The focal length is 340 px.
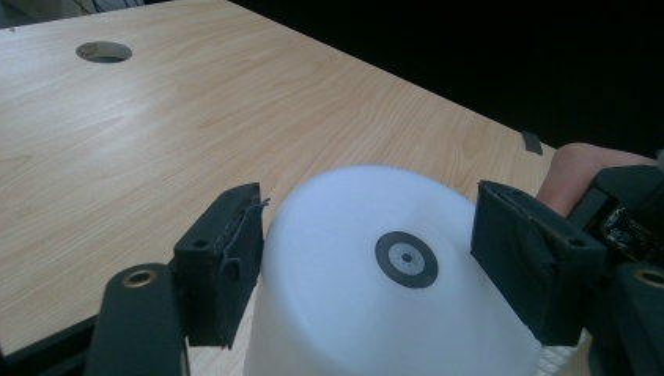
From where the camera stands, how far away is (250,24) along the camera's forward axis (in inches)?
19.38

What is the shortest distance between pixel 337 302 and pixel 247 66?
1.220 feet

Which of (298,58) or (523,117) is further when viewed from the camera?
(523,117)

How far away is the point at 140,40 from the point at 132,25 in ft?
0.126

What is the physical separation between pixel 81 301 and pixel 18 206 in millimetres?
84

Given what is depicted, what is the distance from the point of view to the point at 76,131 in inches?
10.56

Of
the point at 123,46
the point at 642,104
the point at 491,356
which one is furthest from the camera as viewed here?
the point at 642,104

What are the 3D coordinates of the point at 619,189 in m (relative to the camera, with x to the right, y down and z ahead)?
(0.112, 0.001, 0.132)

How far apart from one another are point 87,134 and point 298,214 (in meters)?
0.258

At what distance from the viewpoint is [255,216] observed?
88 millimetres

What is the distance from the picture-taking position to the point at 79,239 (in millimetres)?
206

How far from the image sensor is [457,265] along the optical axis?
0.091m

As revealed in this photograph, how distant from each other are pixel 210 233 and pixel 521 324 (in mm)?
75

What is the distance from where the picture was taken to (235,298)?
0.076 m

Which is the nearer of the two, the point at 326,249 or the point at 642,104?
the point at 326,249

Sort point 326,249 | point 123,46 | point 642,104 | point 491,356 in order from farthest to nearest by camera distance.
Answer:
point 642,104 > point 123,46 > point 326,249 > point 491,356

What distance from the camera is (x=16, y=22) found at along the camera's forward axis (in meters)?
1.375

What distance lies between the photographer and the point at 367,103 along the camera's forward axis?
40.7 cm

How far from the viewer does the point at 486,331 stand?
0.079m

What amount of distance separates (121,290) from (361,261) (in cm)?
6.2

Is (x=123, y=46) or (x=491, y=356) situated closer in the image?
(x=491, y=356)

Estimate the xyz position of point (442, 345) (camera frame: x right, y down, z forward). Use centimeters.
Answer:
(2.7, 3.9, 8.4)

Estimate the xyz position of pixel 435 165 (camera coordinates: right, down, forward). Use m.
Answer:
(0.104, -0.022, 0.346)
